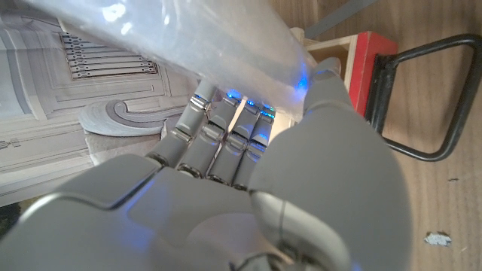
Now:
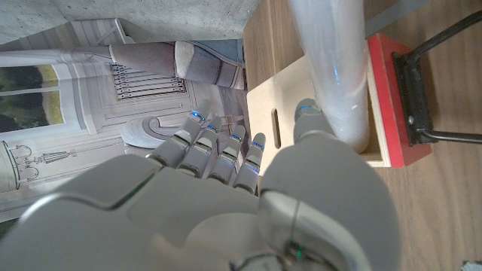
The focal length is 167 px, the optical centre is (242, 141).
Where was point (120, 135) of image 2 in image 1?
[78, 121]
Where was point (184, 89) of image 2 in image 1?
[155, 70]
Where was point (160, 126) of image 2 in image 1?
[128, 111]
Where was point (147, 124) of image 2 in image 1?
[112, 109]
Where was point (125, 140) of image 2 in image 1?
[85, 127]
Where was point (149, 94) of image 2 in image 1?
[113, 74]
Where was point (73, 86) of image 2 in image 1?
[9, 59]
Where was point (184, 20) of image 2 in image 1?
out of view
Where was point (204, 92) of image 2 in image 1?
[178, 76]
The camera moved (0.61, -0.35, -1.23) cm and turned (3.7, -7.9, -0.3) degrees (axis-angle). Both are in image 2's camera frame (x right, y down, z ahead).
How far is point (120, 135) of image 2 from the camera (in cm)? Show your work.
In image 1: (78, 121)
Lens distortion: small
Without the rotation = (78, 121) rotated by (-3.7, 7.9, 0.3) degrees = (119, 133)
Parallax in y = 133 − 135 = -2 px, too small to triangulate
Depth by eye ≈ 46.3 cm
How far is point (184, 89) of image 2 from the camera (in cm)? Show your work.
In image 1: (155, 70)
Lens distortion: small, but non-square pixels can throw off triangulation
Depth by eye ≈ 52.3 cm
